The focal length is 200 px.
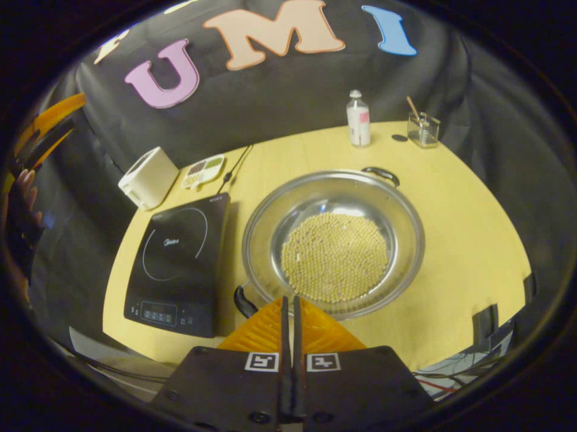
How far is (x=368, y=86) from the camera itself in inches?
17.71

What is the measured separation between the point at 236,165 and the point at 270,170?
126mm

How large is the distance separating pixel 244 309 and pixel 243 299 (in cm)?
2.1

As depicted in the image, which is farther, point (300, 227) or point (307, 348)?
point (300, 227)

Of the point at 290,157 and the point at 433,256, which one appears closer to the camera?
the point at 433,256

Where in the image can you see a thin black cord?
(235, 165)

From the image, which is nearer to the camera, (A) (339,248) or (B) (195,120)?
(A) (339,248)

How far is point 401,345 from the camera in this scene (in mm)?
182

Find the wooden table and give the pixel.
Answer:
(464, 240)

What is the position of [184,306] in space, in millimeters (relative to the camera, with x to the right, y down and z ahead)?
(-178, 172, 259)

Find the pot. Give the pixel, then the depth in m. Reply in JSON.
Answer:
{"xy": [333, 240], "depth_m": 0.335}

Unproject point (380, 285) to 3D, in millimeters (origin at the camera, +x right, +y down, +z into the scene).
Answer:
(135, 116, 242)

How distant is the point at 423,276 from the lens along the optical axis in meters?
0.24

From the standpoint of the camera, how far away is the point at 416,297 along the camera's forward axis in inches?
8.98

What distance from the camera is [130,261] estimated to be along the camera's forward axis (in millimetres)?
421

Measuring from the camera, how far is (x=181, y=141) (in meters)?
0.59

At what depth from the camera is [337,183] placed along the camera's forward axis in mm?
338

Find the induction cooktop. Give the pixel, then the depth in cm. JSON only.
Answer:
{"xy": [176, 264], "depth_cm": 31.8}

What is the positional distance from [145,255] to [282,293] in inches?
13.39

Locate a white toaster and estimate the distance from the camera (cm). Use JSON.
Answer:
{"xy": [148, 178], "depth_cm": 49.6}

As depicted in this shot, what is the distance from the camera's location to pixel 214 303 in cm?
26.2

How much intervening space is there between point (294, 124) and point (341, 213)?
43.6 centimetres

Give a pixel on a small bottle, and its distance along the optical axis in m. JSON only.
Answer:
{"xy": [357, 119], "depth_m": 0.418}
